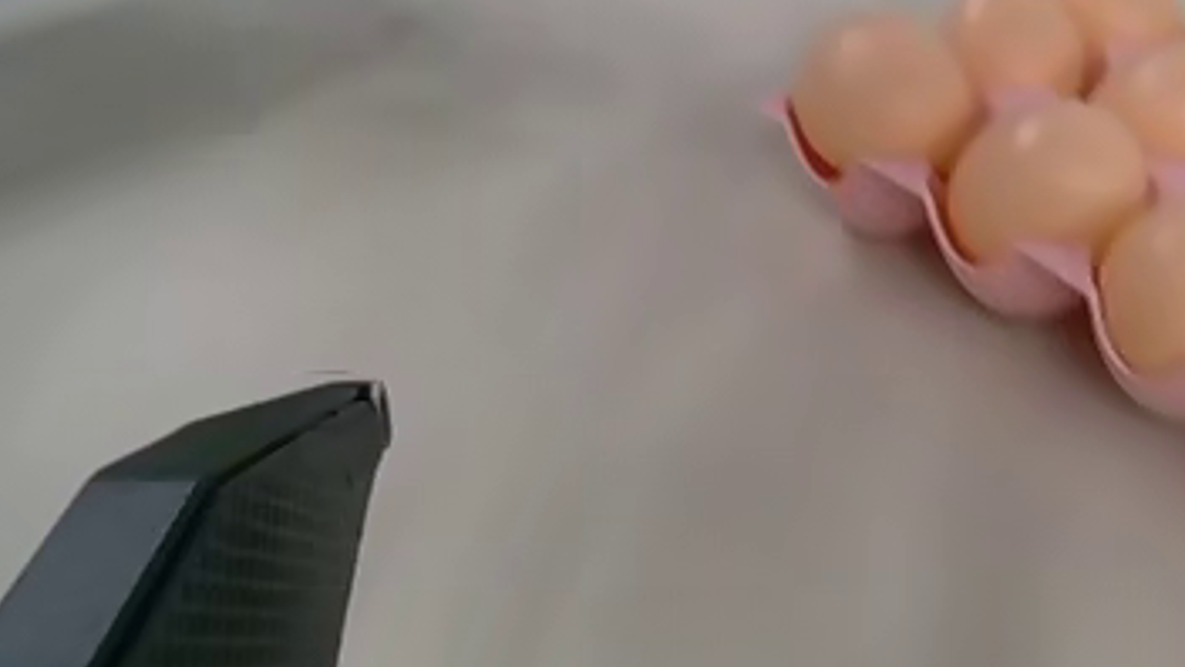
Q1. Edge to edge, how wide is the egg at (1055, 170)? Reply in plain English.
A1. It's about 3 centimeters across.

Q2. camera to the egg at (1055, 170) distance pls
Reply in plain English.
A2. I'd say 28 centimeters.

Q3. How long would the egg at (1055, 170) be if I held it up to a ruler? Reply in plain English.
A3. Roughly 4 centimeters at its longest.

